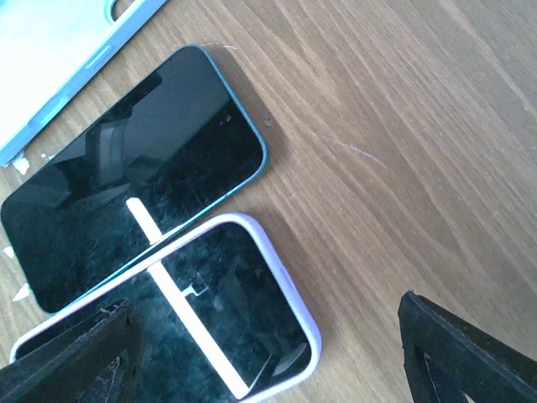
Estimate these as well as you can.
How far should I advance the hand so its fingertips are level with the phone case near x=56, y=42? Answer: 124 mm
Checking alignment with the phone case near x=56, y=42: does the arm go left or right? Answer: Left
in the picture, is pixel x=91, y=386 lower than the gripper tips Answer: Yes
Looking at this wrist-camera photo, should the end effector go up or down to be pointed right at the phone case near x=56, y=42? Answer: Up
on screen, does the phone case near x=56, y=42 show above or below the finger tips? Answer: Above
